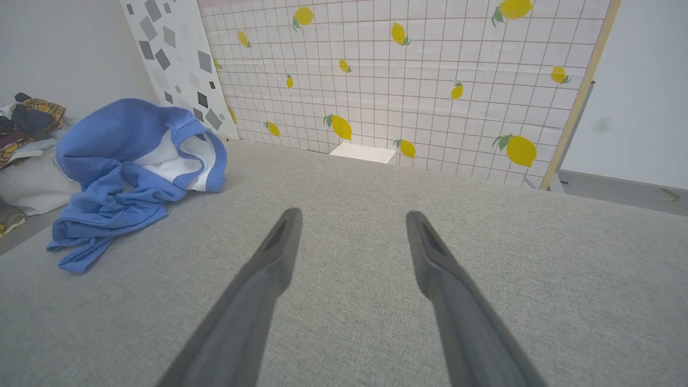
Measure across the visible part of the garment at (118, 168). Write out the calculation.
Real size ≈ 13.7 cm
Edges: (87, 116), (151, 223)
Size in pixels = √((151 - 87)² + (223 - 116)²) = 125 px
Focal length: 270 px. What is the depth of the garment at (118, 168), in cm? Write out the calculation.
Depth = focal length · real size / size in pixels = 270 · 13.7 / 125 = 29.6 cm
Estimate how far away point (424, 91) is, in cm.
79.1
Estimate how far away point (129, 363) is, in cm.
19.1
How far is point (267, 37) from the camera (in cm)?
92.9
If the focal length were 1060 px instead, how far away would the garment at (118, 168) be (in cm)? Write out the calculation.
Depth = focal length · real size / size in pixels = 1060 · 13.7 / 125 = 116.2 cm
